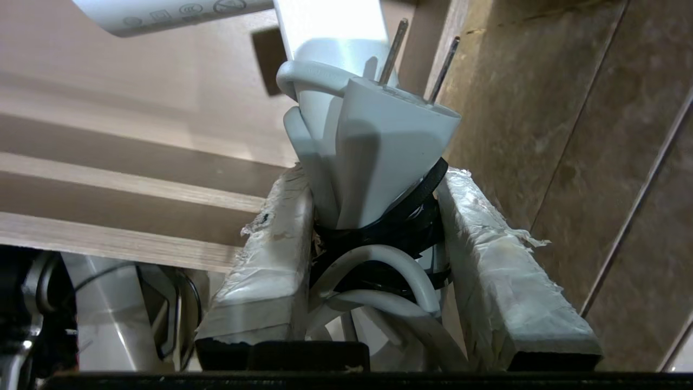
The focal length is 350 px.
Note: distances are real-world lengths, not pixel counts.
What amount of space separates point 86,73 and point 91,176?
0.473 feet

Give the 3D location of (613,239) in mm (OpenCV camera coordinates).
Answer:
(191, 31, 245)

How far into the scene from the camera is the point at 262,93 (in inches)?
16.58

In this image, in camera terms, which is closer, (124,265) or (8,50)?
(8,50)

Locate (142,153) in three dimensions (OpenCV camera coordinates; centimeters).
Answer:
(-23.4, -4.8, 39.1)

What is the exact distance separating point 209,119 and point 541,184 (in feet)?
1.236

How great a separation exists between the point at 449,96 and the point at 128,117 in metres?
0.467

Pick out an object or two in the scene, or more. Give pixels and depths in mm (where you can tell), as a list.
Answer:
- drawer (135, 124): 417 mm
- hair dryer (378, 135)

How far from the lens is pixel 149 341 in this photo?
0.556m

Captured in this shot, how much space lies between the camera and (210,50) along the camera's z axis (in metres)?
0.400

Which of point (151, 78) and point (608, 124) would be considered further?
point (151, 78)

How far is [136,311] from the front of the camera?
527 millimetres

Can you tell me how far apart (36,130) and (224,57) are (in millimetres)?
226

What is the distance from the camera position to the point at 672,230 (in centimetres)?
20.8

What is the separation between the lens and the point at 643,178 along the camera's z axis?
9.10 inches

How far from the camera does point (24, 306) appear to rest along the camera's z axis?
0.533 m

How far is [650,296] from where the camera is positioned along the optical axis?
0.215 meters

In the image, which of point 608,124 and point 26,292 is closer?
point 608,124
